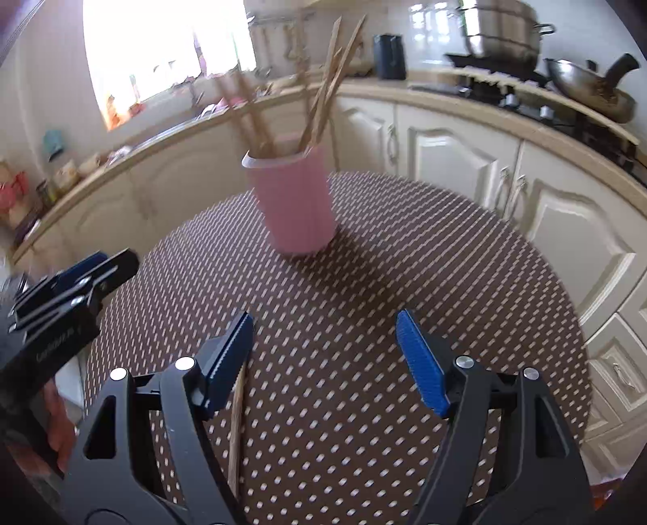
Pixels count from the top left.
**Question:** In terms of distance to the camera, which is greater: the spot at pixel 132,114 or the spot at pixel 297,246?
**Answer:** spot at pixel 132,114

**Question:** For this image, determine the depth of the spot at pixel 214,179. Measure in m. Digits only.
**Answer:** 0.902

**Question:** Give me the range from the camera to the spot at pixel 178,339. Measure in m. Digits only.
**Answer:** 0.209

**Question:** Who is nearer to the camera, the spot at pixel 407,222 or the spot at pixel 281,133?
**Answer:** spot at pixel 407,222

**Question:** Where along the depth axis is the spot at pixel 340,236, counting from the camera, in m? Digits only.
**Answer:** 0.292

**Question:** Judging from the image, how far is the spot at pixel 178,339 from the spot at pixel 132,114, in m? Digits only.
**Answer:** 1.472

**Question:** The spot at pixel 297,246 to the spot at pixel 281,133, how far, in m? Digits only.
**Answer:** 0.837

